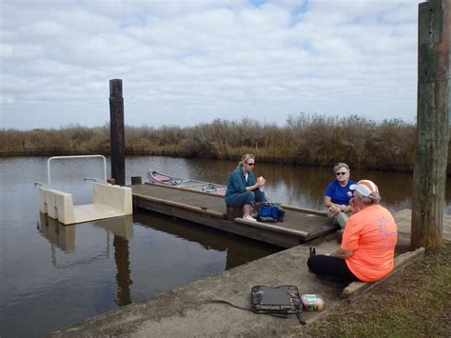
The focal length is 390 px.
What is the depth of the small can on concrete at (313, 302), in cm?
367.7
